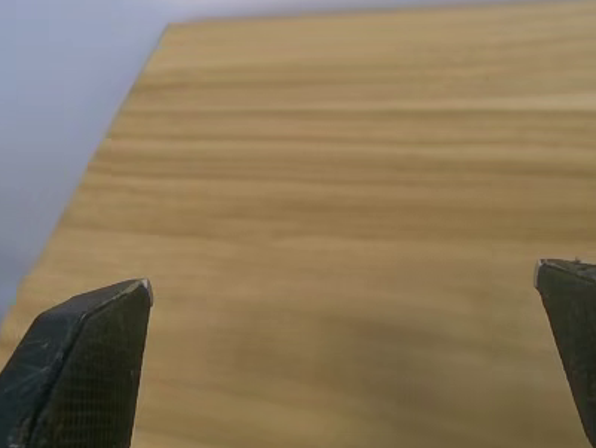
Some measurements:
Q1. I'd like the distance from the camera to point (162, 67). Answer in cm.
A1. 26.4 cm

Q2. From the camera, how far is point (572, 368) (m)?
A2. 0.094 m

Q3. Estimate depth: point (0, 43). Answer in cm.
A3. 31.8 cm

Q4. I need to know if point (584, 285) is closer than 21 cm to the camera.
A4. yes

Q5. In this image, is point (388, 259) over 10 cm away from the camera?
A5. yes

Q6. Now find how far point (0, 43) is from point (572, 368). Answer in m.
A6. 0.327 m

